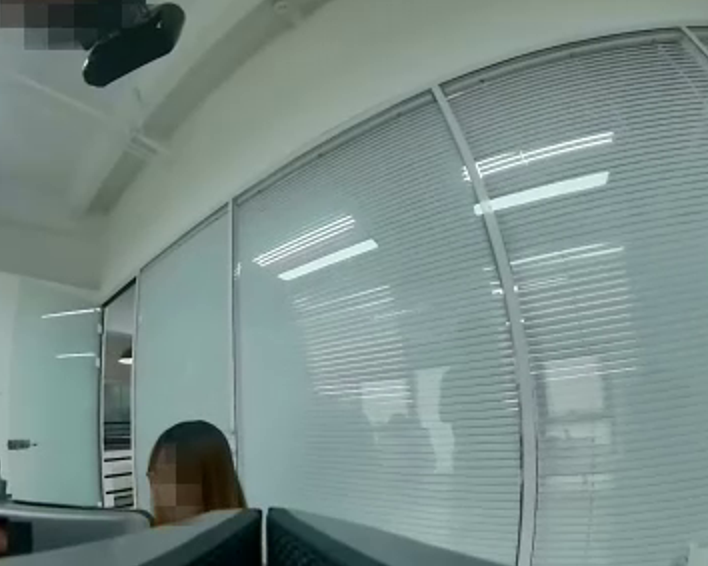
The distance between the lens and point column 121, row 309 is 219.2 cm.
Seen from the camera, point column 421, row 103 lies at a depth of 119.6 cm.
Of the pair point column 37, row 189 and point column 303, row 497, the one farther out is point column 37, row 189.
Point column 119, row 257 is at a depth of 229.5 cm.
The z-distance from the camera to point column 381, row 513 is 77.1 cm.
